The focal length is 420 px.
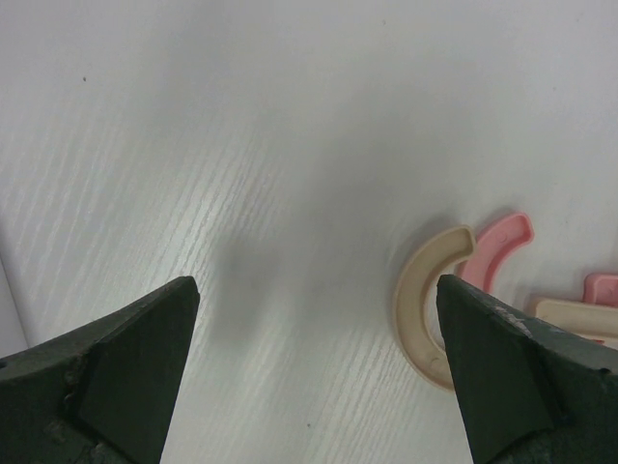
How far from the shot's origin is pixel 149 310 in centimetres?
10.9

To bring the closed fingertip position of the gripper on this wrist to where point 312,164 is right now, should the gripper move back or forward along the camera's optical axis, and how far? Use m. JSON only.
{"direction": "forward", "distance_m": 0.042}

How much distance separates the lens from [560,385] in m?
0.072

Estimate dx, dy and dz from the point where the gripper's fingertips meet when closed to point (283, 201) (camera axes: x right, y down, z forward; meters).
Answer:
(-0.014, -0.033, 0.042)

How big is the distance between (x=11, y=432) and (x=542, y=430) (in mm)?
90

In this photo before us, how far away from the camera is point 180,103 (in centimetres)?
18.8

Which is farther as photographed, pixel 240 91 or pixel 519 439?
pixel 240 91

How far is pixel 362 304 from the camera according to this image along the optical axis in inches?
7.66

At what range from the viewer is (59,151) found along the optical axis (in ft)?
0.615

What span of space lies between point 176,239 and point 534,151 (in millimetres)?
172

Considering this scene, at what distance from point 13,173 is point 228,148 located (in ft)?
0.312

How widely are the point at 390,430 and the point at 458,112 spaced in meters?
0.154

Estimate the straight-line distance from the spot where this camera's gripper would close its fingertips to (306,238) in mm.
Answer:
46

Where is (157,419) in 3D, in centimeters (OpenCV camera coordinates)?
(-4.1, 5.1, 11.4)

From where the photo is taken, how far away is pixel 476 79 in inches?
7.53

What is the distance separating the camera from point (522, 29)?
0.191 m

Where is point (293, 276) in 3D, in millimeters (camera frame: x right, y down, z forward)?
(-7, 21, 193)

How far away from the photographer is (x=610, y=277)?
195 millimetres

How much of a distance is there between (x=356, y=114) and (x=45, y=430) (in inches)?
6.42

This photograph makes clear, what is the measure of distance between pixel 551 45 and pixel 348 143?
0.352 ft

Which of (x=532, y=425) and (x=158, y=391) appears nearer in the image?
(x=532, y=425)

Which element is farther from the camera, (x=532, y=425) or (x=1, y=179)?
(x=1, y=179)

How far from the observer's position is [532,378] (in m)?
0.081

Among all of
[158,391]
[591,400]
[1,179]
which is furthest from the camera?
[1,179]

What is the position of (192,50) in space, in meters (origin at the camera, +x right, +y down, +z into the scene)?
(-0.052, -0.081, 0.188)

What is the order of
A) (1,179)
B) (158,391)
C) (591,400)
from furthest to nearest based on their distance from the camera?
(1,179), (158,391), (591,400)

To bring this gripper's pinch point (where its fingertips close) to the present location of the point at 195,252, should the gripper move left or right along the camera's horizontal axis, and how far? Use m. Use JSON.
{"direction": "left", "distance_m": 0.054}
